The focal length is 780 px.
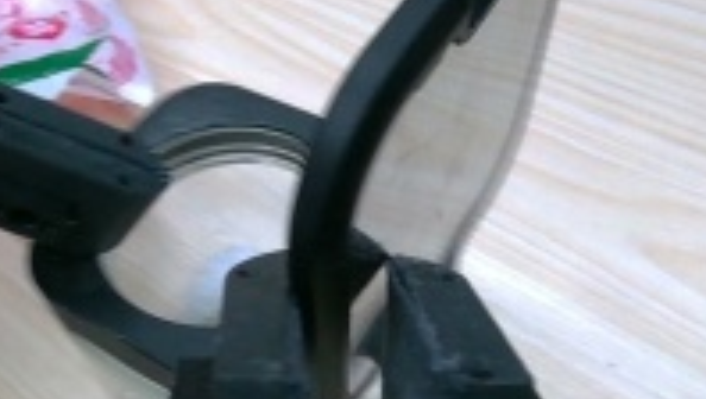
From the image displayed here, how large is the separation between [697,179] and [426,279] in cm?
21.5

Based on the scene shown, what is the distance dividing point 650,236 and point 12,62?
0.704 feet

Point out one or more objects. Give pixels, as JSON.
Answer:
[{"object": "clear pane", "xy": [436, 112]}]

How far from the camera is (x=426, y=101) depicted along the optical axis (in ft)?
0.31

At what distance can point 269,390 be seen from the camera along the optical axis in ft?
0.24

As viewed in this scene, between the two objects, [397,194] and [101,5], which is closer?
[397,194]

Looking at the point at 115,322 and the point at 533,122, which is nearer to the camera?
the point at 115,322

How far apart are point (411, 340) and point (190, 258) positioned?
186 mm

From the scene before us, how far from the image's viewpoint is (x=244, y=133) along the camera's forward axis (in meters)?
0.19

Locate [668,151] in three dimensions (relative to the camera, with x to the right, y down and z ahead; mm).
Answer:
(111, -16, 291)

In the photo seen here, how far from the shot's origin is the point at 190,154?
0.19 meters

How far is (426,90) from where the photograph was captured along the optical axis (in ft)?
0.30

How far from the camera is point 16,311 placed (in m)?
0.25

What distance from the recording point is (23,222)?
0.15 metres

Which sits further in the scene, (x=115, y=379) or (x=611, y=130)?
(x=611, y=130)

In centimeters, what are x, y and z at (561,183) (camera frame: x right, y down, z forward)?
(7.2, -0.5, 28.3)

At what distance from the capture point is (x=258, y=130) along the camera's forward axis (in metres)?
0.19
